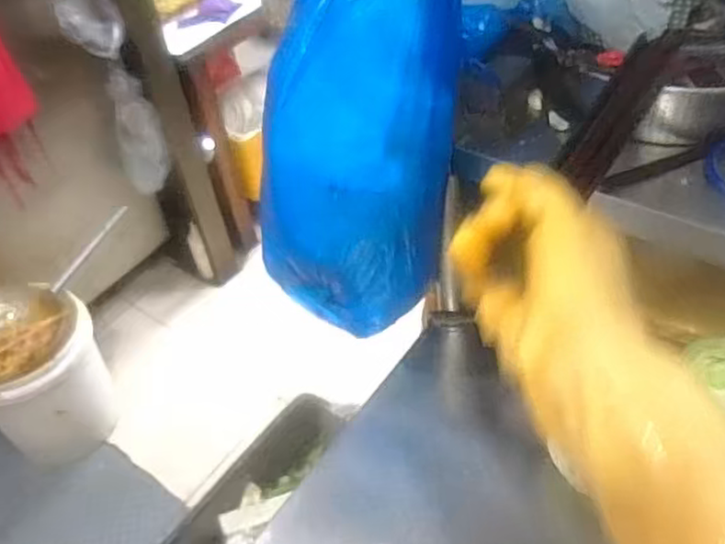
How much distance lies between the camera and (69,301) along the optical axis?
1.640 meters

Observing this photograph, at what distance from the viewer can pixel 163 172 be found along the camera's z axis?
1.768m

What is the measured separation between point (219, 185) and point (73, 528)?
2.974 feet

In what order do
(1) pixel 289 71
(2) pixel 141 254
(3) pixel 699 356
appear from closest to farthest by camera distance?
(1) pixel 289 71 → (3) pixel 699 356 → (2) pixel 141 254

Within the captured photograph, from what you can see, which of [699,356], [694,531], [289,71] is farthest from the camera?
[699,356]

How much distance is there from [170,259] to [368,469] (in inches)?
58.95

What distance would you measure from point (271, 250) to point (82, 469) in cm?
119.4

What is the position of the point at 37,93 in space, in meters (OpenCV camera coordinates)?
(-0.742, -0.410, 1.539)

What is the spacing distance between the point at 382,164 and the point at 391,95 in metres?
0.066

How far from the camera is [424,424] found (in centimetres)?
82.4

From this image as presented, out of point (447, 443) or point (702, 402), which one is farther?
point (447, 443)

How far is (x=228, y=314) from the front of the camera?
2072 millimetres

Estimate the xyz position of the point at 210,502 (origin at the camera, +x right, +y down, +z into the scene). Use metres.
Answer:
(-0.246, 0.370, 1.152)

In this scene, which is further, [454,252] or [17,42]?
[17,42]

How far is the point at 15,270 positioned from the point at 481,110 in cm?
137.9

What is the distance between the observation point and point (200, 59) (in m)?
1.670

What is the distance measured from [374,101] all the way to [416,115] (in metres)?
0.041

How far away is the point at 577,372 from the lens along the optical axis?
1.176 ft

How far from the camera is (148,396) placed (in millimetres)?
1948

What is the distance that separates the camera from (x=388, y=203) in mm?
659

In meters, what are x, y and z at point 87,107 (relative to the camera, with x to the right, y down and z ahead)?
(-0.689, -0.414, 1.694)

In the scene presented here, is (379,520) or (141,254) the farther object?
(141,254)

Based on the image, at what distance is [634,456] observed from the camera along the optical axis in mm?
339
